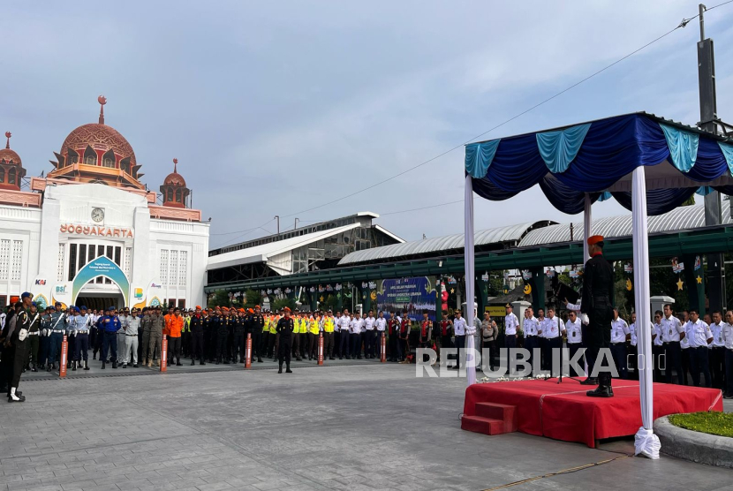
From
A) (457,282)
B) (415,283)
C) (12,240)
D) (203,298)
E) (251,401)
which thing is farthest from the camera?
(203,298)

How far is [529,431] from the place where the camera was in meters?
7.35

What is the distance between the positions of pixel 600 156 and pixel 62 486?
290 inches

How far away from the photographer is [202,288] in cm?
4766

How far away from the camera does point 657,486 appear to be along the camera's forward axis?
509cm

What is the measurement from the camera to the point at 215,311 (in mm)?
19391

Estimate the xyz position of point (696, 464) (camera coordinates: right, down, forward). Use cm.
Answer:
(352, 233, 586)

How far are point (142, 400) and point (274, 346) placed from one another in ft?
35.3

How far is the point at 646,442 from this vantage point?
20.3 feet

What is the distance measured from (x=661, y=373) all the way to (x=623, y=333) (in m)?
2.25

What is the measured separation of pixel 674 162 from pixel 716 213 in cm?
954

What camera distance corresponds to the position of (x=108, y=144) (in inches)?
2162

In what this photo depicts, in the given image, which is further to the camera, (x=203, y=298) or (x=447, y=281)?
(x=203, y=298)

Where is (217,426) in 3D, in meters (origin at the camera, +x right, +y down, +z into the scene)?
(-2.13, 2.60, 7.85)

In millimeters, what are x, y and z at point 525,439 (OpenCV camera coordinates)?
(2058, 2502, 7082)

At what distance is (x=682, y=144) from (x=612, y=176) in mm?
1253

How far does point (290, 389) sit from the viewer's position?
11.9 metres

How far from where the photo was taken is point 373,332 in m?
21.5

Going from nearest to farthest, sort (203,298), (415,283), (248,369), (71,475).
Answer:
(71,475) → (248,369) → (415,283) → (203,298)

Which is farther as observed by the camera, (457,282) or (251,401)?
(457,282)

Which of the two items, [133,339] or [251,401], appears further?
[133,339]

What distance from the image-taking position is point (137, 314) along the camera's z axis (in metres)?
16.5

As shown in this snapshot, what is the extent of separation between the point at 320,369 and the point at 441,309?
314 inches
